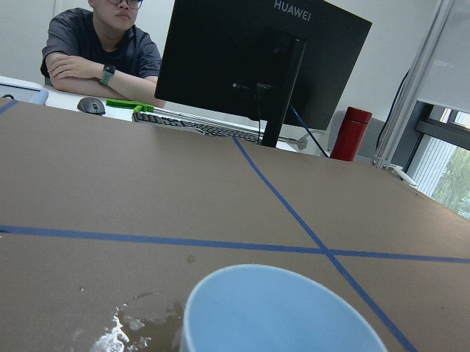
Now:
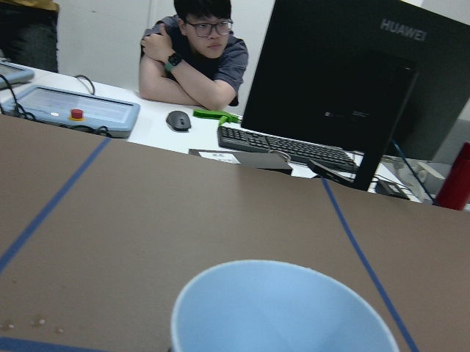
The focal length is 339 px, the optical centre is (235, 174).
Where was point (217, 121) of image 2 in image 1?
[131, 110]
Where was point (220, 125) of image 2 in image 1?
[135, 111]
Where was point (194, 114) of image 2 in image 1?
[107, 103]
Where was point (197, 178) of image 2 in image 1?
[116, 135]
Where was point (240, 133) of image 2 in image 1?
[156, 118]
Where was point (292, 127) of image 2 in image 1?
[204, 98]
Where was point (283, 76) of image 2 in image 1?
[192, 49]
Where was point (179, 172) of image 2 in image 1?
[96, 130]
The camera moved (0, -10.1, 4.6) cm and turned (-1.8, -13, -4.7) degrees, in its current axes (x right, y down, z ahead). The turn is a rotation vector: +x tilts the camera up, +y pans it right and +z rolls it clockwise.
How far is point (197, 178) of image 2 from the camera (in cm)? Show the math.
Match in image 1: (116, 135)
Lens distortion: small
Corrected for the turn = (116, 135) rotated by (1.8, 13, 4.7) degrees = (201, 120)
Disparity in y = 120 - 178 = -58 px
Pixels from centre = 120 - 174 = -54 px
Depth = (focal length · move down - pixels from centre · move ahead) / disparity = (339 · (-10.1) - (-54) · 4.6) / (-58) = (-3423.9 - (-248.4)) / (-58) = -3175.5 / (-58) = 54.8 cm
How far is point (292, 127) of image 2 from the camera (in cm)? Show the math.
Match in image 1: (204, 98)
Lens distortion: small
Corrected for the turn = (204, 98) rotated by (1.8, 13, 4.7) degrees = (288, 87)
Disparity in y = 87 - 127 = -40 px
Pixels from centre = 87 - 174 = -87 px
Depth = (focal length · move down - pixels from centre · move ahead) / disparity = (339 · (-10.1) - (-87) · 4.6) / (-40) = (-3423.9 - (-400.2)) / (-40) = -3023.7 / (-40) = 75.6 cm
